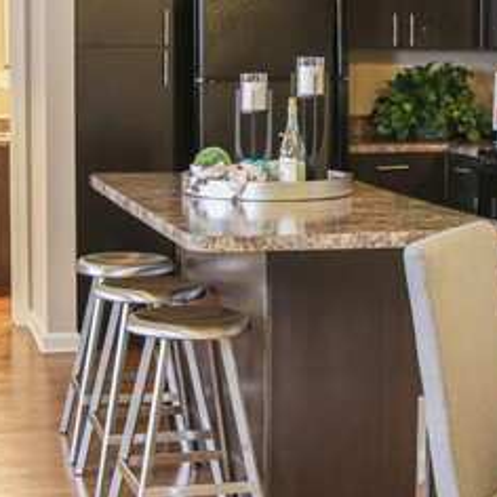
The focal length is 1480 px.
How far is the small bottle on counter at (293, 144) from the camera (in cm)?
456.6
